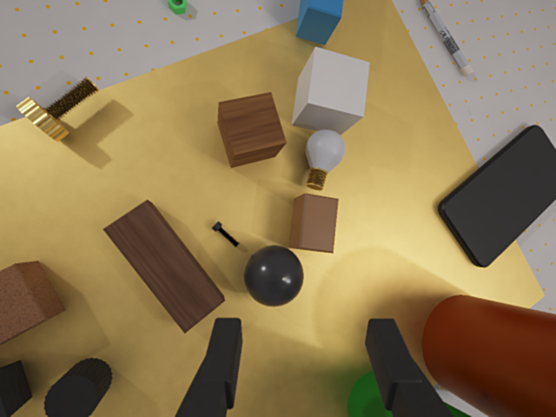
The bulb near (x=323, y=155) to the block near (x=314, y=223), how far?
(a) 1.0 inches
(b) 2.0 inches
b
Out of the spot at pixel (x=175, y=119) and the ball near (x=274, y=275), which is closer in?
(a) the ball near (x=274, y=275)
(b) the spot at pixel (x=175, y=119)
a
Okay, the block near (x=314, y=223) versus the spot at pixel (x=519, y=51): which one's closer to the camera?
(a) the block near (x=314, y=223)
(b) the spot at pixel (x=519, y=51)
a
For this image, determine the depth of the bolt near (x=222, y=231).
(a) 8.9 inches
(b) 17.4 inches
(c) 34.2 inches
a
Compute the depth of the bulb near (x=323, y=155) in camera coordinates.
(a) 8.9 inches
(b) 14.2 inches
a
Compute the norm of the vector from the cap near (x=79, y=389) to the bolt near (x=222, y=231).
(a) 9.9 inches
(b) 2.5 inches
(c) 5.0 inches
(d) 19.9 inches
c
Estimate the camera's range to the cube near (x=330, y=92).
(a) 5.9 inches
(b) 4.1 inches
(c) 2.9 inches
(d) 8.4 inches
d
